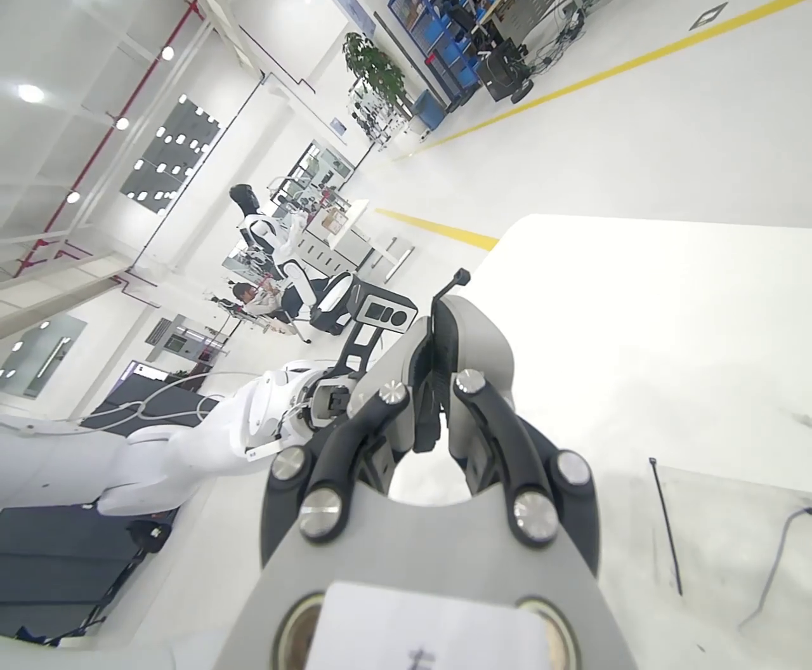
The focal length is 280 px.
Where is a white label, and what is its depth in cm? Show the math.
Position in the image: (368, 627)
Opposite edges: (318, 625), (543, 625)
Size in the image = 543 − 318 = 225 px
Actual size ≈ 3.4 cm
Distance from the camera = focal length × actual size ÷ size in the image = 280 × 3.4 ÷ 225 = 4.2 cm
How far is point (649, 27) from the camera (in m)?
1.973
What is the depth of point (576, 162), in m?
1.773
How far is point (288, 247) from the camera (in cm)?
259.9
